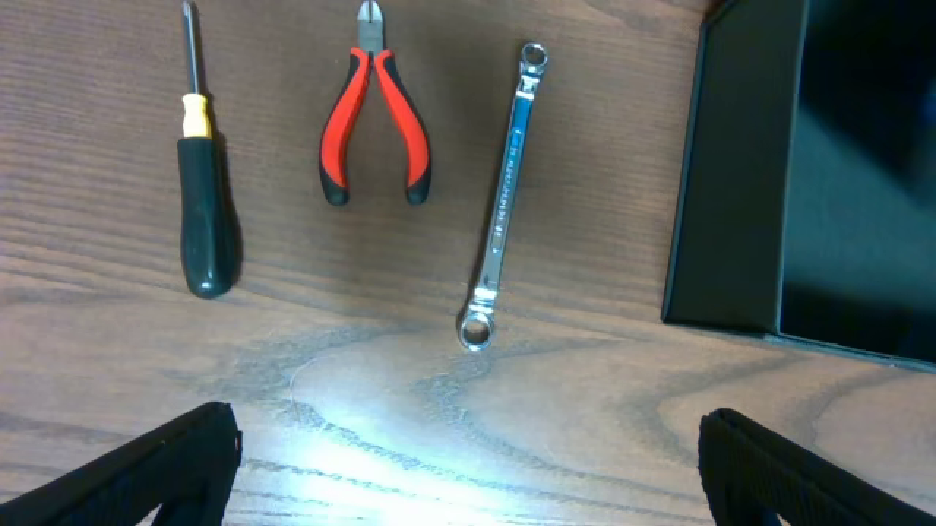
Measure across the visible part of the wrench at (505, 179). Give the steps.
Actual size: about 16.8 cm
Edges: (472, 350), (533, 43)
Size in the image = sqrt((533 - 472)^2 + (350 - 43)^2) = 313 px
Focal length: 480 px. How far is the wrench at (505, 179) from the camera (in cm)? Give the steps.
Depth = focal length * actual size / size in the image = 480 * 16.8 / 313 = 25.8 cm
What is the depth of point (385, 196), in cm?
24.8
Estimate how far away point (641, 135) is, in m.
0.27
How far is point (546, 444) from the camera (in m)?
0.25
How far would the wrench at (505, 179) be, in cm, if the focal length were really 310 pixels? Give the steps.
Depth = focal length * actual size / size in the image = 310 * 16.8 / 313 = 16.6 cm
